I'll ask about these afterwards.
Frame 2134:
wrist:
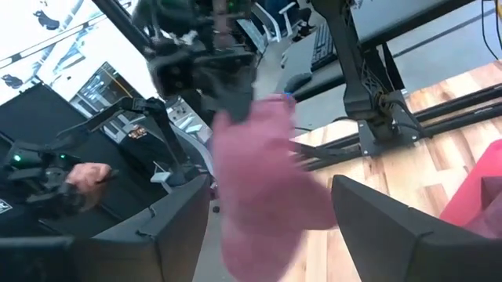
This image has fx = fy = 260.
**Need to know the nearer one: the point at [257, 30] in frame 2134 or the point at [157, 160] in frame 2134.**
The point at [157, 160] in frame 2134.

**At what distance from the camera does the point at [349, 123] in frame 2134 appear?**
About 76.5 centimetres.

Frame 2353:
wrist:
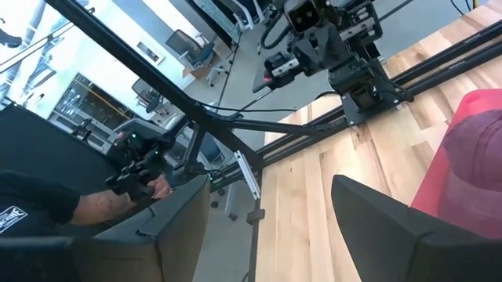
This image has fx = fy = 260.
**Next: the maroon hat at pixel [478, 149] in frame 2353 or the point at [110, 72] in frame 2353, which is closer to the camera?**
The maroon hat at pixel [478, 149] in frame 2353.

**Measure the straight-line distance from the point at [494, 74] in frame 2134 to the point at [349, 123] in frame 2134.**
About 33.2 centimetres.

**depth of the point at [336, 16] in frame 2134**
About 47.5 centimetres.

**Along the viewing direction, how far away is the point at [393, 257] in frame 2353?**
About 6.9 centimetres.

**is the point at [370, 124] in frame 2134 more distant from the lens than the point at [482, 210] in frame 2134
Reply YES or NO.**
YES.

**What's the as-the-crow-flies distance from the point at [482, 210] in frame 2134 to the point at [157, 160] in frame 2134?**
About 235.2 centimetres.

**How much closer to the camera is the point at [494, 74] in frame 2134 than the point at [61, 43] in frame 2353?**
371.6 centimetres.

